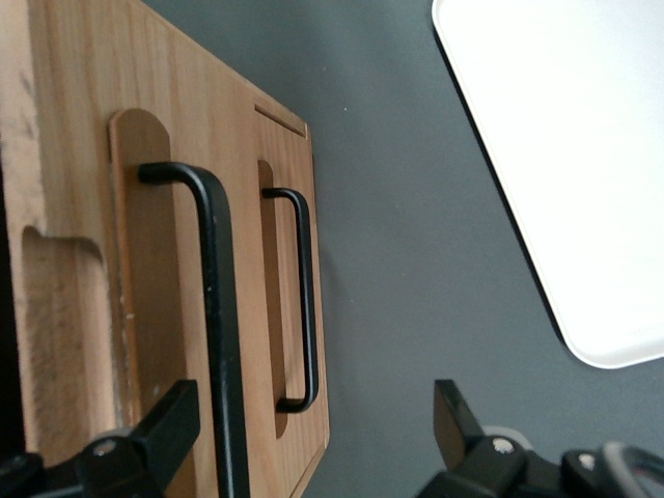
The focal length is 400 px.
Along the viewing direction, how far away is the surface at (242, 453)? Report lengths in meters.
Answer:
0.16 m, roughly.
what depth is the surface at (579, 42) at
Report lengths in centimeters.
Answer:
Estimated at 34 cm.
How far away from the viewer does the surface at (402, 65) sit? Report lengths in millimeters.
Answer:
Its depth is about 388 mm.
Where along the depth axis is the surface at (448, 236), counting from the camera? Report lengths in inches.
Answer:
Roughly 15 in from the viewpoint.
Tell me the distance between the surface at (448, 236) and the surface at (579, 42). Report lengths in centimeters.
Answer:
I'd say 20 cm.
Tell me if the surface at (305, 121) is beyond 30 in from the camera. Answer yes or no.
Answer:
no
